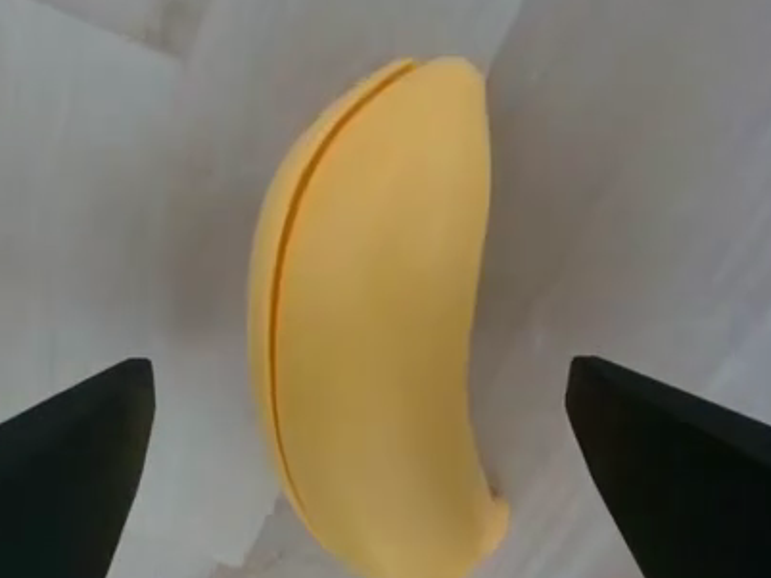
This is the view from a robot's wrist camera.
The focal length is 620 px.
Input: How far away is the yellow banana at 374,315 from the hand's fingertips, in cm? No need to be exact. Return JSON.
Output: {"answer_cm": 3}
